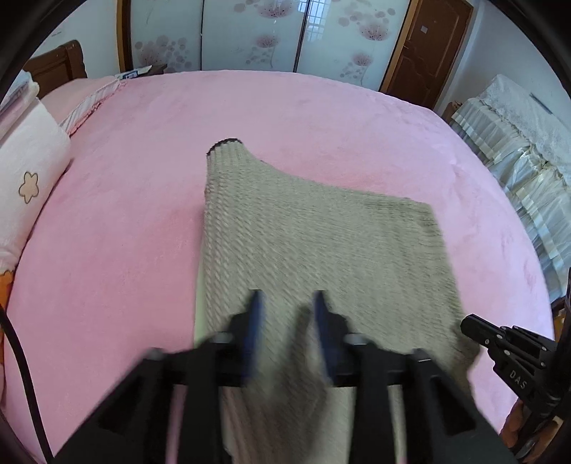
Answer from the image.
**What's farther from the viewpoint: the folded beige knit sweater @ x=321, y=250 or the pink bed @ x=125, y=232?**
the pink bed

**Which of pixel x=276, y=308 and pixel x=399, y=115 is at the front, depth-wise?**
pixel x=276, y=308

**From where the camera sits, does pixel x=377, y=181 lie nearer than pixel x=319, y=250? (yes/no)**
no

